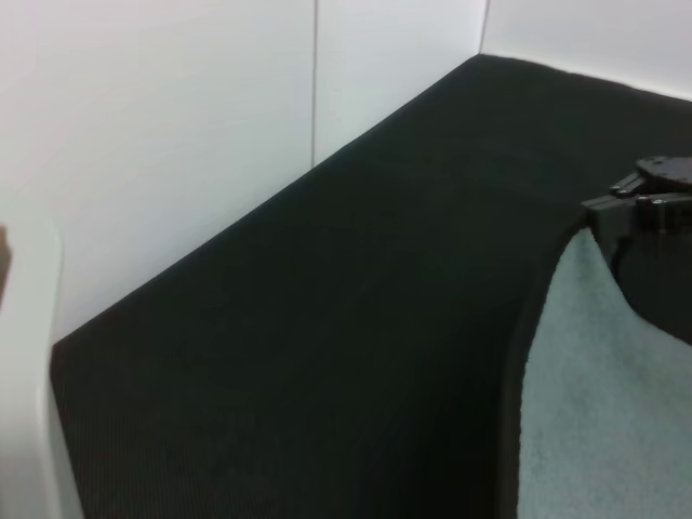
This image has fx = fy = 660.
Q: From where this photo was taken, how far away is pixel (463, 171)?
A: 53.8cm
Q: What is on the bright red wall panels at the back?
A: The panels are white, not red.
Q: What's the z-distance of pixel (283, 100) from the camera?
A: 46.8cm
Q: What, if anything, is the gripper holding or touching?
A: It is gripping a pale blue-green cloth.
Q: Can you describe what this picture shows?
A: A dark gripper at the right pinches a pale fabric above a black surface bordered by white panels, with part of a white object at the left edge.
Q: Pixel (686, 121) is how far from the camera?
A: 66.0cm
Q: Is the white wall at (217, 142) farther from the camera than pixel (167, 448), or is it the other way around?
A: the white wall at (217, 142)
